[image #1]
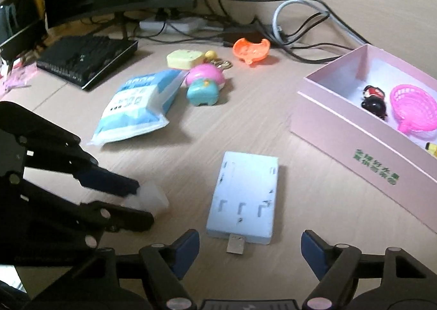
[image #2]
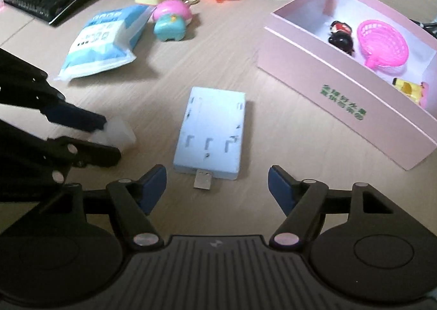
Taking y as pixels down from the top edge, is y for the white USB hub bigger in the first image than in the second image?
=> Yes.
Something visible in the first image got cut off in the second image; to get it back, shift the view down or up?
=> Up.
